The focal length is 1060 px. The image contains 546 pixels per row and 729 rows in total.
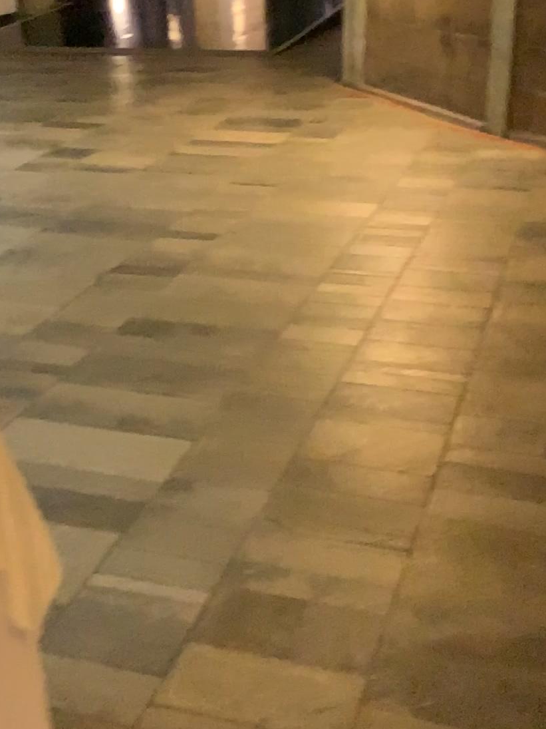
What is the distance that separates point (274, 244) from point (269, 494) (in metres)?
2.07

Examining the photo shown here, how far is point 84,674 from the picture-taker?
2.20 metres

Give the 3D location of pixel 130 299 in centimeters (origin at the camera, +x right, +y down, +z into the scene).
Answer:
(-57, -26, 417)

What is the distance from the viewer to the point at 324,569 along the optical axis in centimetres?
255

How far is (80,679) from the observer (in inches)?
86.2

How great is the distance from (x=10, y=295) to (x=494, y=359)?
1938 mm

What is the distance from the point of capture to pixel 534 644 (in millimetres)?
2295

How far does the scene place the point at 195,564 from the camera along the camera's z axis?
2.57m

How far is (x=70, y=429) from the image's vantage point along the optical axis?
321cm

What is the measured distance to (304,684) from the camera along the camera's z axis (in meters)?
2.19

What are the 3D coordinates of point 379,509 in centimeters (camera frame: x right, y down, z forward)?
(28, 38, 280)

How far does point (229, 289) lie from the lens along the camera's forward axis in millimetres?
4248

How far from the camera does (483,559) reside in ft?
8.48

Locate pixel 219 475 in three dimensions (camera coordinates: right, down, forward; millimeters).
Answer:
(-149, 307, 2955)

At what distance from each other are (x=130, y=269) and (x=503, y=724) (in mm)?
2836
